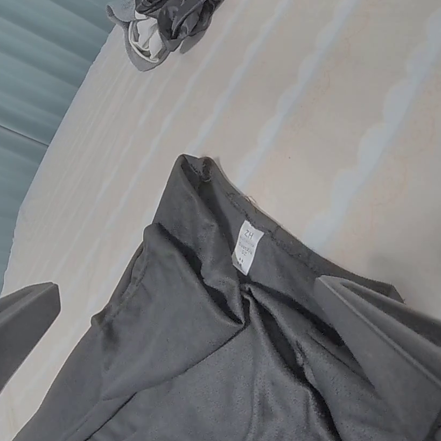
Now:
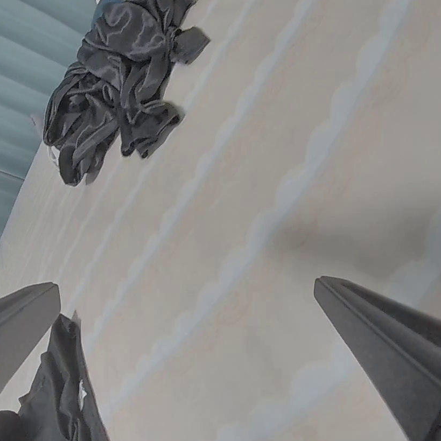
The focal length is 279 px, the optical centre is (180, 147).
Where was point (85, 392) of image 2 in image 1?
[260, 232]
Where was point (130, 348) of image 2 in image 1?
[356, 106]
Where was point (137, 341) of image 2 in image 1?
[367, 89]
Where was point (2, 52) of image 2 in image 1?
[34, 10]
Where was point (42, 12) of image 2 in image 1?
out of view
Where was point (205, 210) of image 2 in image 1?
out of view
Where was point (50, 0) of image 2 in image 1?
out of view
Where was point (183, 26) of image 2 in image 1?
out of view
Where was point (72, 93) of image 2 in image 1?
out of view
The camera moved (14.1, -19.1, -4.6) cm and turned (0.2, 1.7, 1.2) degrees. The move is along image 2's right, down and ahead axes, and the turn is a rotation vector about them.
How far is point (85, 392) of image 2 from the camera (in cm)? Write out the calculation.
In image 1: (260, 232)
Lens distortion: too large to triangulate
Depth by eye ≈ 21.7 cm
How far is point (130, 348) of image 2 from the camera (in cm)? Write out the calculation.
In image 1: (356, 106)
Lens distortion: too large to triangulate
Depth by eye ≈ 19.7 cm
